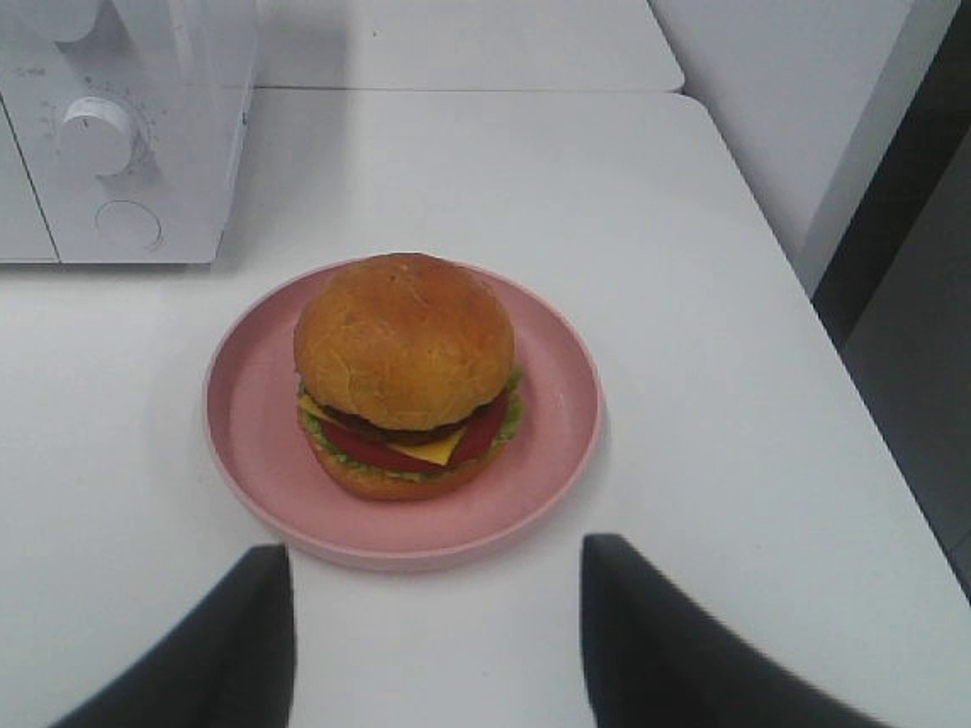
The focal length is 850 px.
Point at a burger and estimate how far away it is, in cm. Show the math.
Pixel: (403, 343)
Edge pixels: (399, 255), (414, 497)
Size in the image = √((414 - 399)² + (497 - 255)²) = 242 px
Actual size ≈ 11.4 cm
Distance = focal length × actual size / size in the image = 850 × 11.4 / 242 = 40.0 cm
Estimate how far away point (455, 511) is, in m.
0.411
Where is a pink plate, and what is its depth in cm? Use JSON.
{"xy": [267, 462], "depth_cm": 42.6}
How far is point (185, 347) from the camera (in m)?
0.491
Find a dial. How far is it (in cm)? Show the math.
Pixel: (101, 140)
Edge pixels: (101, 97), (101, 175)
Size in the image = 175 - 97 = 78 px
Actual size ≈ 3.9 cm
Distance = focal length × actual size / size in the image = 850 × 3.9 / 78 = 42.5 cm
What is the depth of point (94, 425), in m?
0.449
